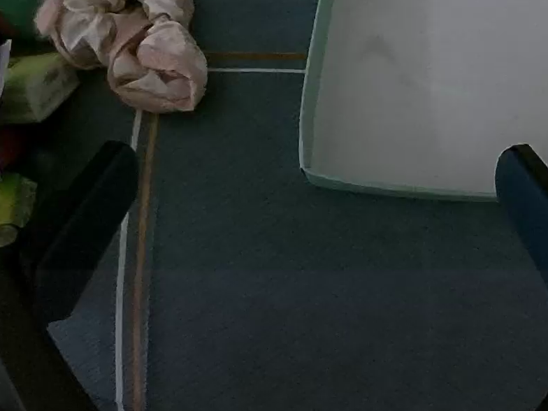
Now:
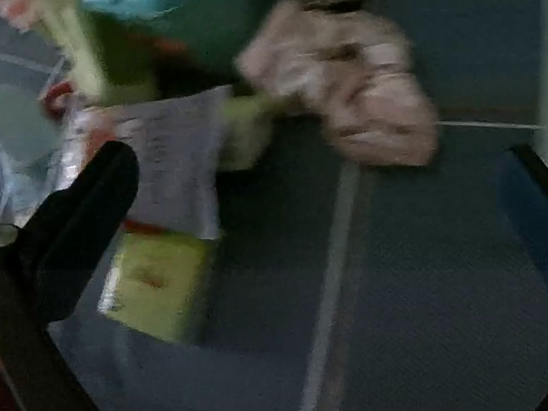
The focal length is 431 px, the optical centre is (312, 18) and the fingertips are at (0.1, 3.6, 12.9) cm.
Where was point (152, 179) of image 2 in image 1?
out of view
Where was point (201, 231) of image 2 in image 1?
out of view
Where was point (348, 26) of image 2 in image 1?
out of view
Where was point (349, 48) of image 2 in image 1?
[130, 1]
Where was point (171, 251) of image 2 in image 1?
out of view
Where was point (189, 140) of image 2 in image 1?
out of view
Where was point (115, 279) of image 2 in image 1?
out of view
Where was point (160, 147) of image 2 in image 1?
out of view
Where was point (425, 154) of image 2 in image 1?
[194, 99]
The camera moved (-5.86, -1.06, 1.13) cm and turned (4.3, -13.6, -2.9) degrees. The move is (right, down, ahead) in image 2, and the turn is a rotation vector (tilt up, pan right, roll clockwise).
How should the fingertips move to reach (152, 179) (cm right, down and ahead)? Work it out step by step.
Match in image 1: out of view, so can't triangulate
Depth ≈ 15.0 cm
Right of the camera ≈ -6.2 cm
Down from the camera ≈ 6.2 cm
Offset = (right, down, depth) - fingertips = (-6.2, 6.2, 15.0) - (0.1, 3.6, 12.9) = (-6.3, 2.6, 2.1) cm
Would closing now pinch that exact spot? no
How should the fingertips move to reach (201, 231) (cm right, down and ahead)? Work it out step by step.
Match in image 1: out of view, so can't triangulate
Depth ≈ 14.1 cm
Right of the camera ≈ -4.1 cm
Down from the camera ≈ 7.8 cm
Offset = (right, down, depth) - fingertips = (-4.1, 7.8, 14.1) - (0.1, 3.6, 12.9) = (-4.2, 4.2, 1.2) cm
Would closing now pinch that exact spot? no
